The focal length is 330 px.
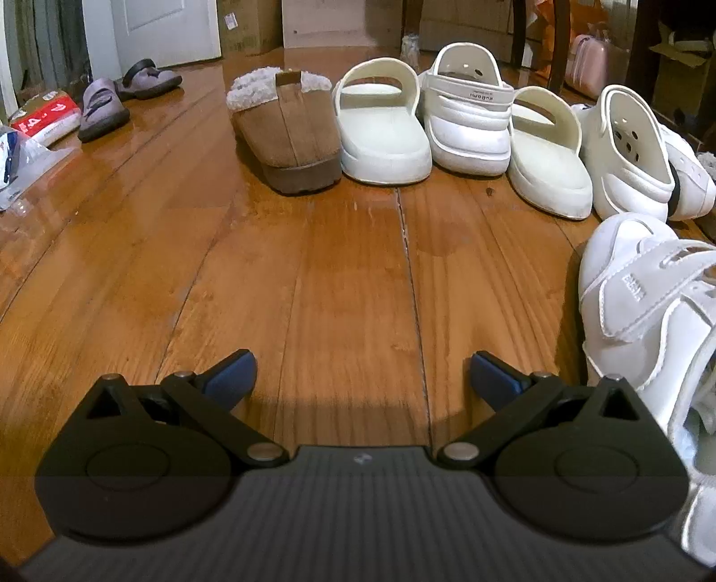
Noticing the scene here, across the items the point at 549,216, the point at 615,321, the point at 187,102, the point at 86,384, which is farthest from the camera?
the point at 187,102

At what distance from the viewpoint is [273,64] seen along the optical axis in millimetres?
756

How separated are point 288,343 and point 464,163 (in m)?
0.224

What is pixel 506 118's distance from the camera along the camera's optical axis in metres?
0.273

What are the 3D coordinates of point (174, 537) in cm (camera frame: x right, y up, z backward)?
(-3.0, -4.1, -3.5)

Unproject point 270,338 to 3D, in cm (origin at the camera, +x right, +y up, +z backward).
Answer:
(-4.9, -3.1, -17.3)

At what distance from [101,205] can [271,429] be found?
31.2cm

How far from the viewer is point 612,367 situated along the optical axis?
0.362ft

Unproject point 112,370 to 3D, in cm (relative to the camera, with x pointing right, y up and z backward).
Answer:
(-14.5, -5.3, -15.0)

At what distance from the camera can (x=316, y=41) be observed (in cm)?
101.3

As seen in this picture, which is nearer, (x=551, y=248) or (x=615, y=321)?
(x=615, y=321)

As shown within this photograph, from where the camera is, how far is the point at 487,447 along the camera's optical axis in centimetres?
6.1

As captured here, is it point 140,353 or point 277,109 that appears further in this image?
point 277,109

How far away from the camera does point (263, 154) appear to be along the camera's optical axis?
0.248 m

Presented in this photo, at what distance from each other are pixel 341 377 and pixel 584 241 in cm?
22.9

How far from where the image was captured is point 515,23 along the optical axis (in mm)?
830

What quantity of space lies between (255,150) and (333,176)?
69mm

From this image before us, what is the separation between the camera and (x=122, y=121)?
47.1 centimetres

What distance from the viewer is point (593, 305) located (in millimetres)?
147

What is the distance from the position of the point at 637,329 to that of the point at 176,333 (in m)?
0.233

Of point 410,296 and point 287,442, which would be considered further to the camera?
point 410,296

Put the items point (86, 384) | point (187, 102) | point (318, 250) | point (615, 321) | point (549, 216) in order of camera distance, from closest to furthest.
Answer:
point (615, 321)
point (86, 384)
point (318, 250)
point (549, 216)
point (187, 102)

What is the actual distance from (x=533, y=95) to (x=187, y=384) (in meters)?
0.412
